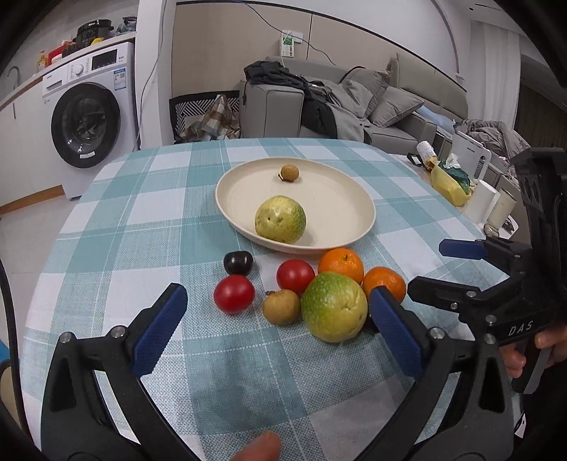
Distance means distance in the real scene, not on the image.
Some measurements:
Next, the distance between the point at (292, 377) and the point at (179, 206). 9.1 inches
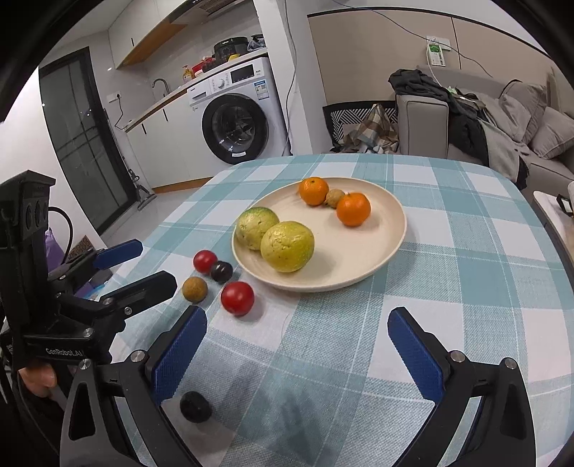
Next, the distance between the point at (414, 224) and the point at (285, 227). 6.2 inches
